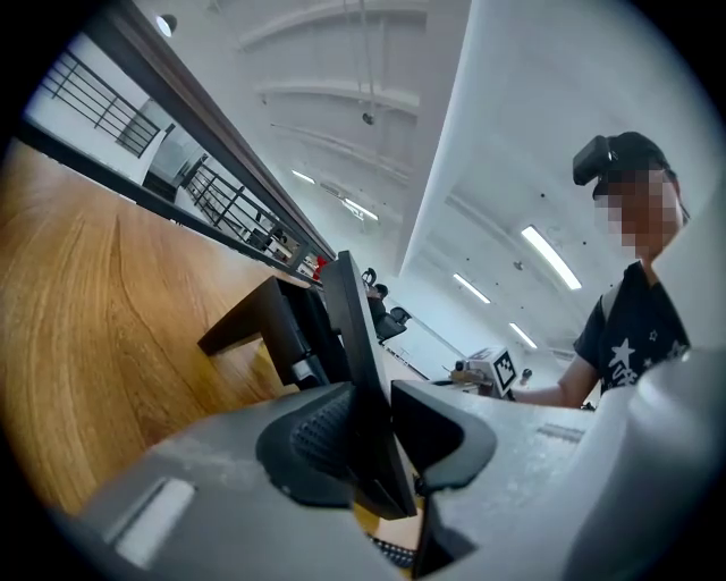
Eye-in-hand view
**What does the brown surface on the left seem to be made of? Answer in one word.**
Wood

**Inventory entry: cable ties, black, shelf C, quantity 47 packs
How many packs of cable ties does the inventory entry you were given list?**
The entry lists 47 packs of cable ties.

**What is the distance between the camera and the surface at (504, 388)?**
0.21 m

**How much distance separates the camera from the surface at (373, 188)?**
4.17 m

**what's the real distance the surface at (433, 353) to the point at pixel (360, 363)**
5.74 m

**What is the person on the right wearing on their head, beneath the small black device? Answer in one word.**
Cap

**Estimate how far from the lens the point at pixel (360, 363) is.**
0.10 m

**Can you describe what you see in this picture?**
My gripper is holding a flat black object near a brown surface with wood grain, while a person in a dark star-patterned shirt and a cap stands to the right in a large white room with ceiling lights.

